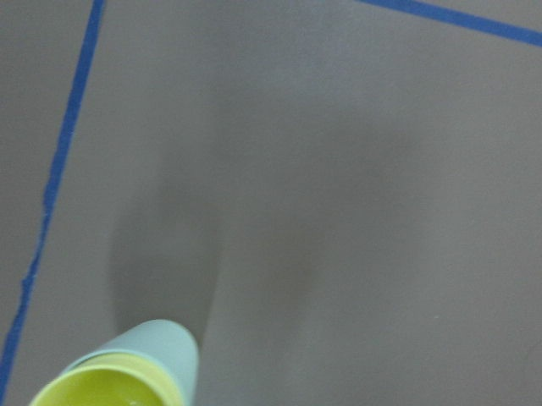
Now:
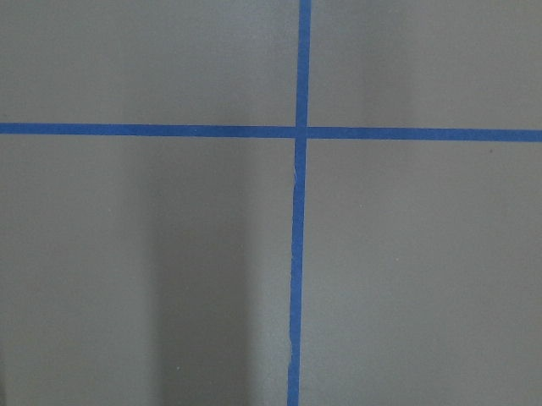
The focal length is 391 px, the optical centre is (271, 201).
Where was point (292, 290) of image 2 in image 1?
out of view
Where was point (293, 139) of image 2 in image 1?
out of view
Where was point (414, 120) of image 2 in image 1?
out of view
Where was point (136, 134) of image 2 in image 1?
[455, 24]
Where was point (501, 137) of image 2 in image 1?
out of view
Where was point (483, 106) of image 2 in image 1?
out of view
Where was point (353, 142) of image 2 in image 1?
out of view
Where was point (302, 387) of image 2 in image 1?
out of view
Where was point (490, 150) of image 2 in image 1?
out of view
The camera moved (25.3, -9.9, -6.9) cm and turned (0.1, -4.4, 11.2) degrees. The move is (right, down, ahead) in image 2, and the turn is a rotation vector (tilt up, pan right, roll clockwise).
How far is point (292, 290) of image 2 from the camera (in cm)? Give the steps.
Same point in image 1: out of view, so can't triangulate
Estimated depth ~ 35.1 cm
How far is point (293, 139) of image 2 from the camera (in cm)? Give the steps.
Same point in image 1: out of view, so can't triangulate
Estimated depth ~ 34.5 cm
